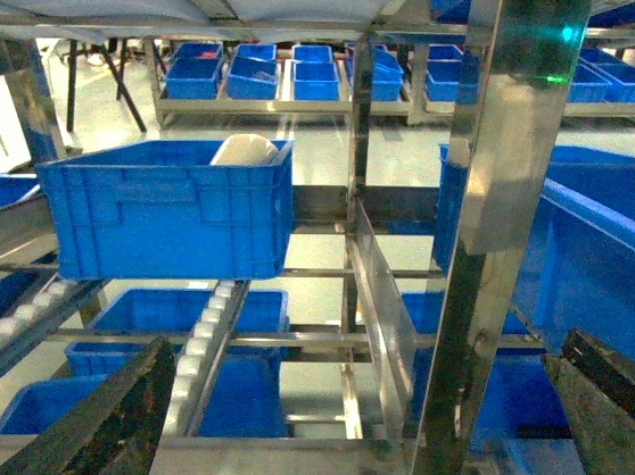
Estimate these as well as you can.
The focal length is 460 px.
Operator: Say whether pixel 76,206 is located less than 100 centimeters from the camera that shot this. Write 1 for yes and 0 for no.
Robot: 1
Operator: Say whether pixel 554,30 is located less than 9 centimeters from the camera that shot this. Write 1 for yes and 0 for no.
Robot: 0
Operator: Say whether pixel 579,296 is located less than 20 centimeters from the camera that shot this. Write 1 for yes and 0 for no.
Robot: 0
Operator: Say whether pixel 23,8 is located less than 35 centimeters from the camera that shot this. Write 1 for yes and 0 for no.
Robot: 0
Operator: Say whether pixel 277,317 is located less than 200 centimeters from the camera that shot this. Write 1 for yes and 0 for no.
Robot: 1
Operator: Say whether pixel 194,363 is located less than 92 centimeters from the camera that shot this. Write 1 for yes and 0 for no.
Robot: 1
